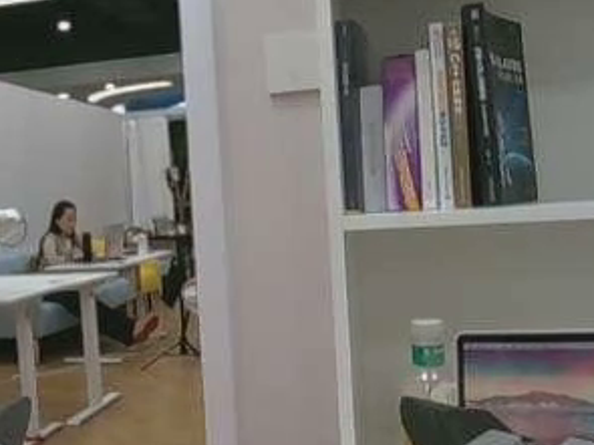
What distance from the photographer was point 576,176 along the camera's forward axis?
1.213 meters

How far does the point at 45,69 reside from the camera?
20.707ft

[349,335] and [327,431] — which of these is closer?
[349,335]

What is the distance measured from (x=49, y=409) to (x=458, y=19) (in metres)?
3.529

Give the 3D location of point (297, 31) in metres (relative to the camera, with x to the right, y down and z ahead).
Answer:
(-0.003, -0.299, 1.263)

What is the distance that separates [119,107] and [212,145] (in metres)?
4.904

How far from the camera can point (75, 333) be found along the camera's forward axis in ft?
19.668

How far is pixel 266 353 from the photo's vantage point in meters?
1.298

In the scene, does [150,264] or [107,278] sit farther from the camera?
[150,264]

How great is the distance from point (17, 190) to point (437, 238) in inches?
189.17

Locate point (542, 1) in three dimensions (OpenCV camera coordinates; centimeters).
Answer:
(34.6, -31.7, 120.3)

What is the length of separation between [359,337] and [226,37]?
518 mm

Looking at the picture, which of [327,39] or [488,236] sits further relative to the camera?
[488,236]

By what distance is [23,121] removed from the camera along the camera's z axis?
5.355 meters

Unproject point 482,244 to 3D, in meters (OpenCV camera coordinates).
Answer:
(0.271, 0.034, 1.238)

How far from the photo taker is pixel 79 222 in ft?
19.651

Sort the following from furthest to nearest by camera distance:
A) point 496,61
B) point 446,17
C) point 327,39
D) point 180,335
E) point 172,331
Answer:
1. point 172,331
2. point 180,335
3. point 446,17
4. point 496,61
5. point 327,39

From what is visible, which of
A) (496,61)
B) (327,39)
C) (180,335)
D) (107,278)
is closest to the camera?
(327,39)

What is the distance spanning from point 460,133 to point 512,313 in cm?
33.8

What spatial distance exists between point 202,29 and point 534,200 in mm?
568

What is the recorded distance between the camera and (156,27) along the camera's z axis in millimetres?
5996

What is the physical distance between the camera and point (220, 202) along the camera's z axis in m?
1.290

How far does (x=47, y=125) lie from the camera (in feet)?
17.028
